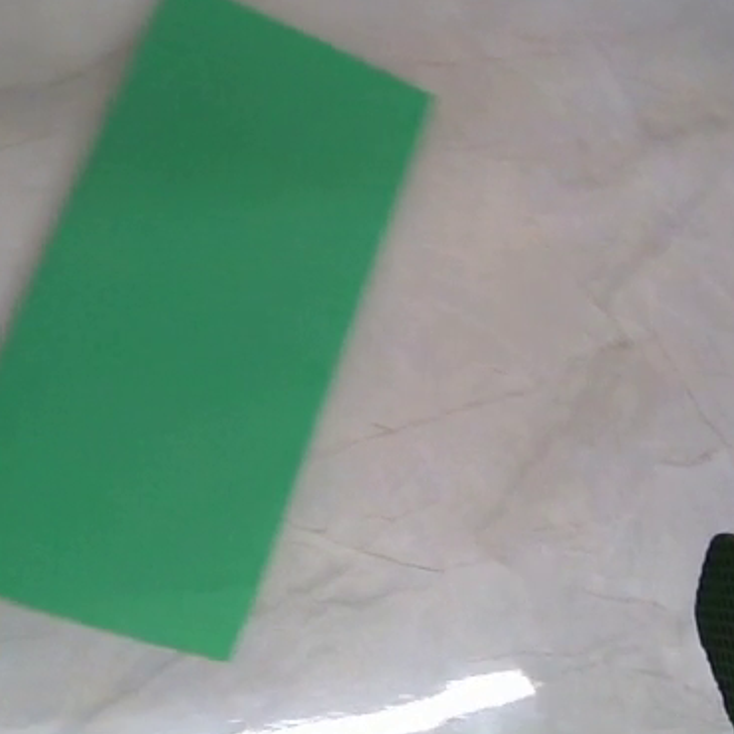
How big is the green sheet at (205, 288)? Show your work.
Physical size ≈ 20.0 cm
Opposite edges: (65, 614), (313, 40)
Apparent size = √((313 − 65)² + (614 − 40)²) = 625 px
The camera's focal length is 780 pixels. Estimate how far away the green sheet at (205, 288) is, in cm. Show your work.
Distance from the camera = focal length × physical size / apparent size = 780 × 20.0 / 625 = 25.0 cm
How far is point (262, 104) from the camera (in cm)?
26.0
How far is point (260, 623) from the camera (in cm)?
24.6
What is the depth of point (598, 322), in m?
0.285
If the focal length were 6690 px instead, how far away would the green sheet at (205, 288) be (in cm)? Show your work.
Distance from the camera = focal length × physical size / apparent size = 6690 × 20.0 / 625 = 214.1 cm
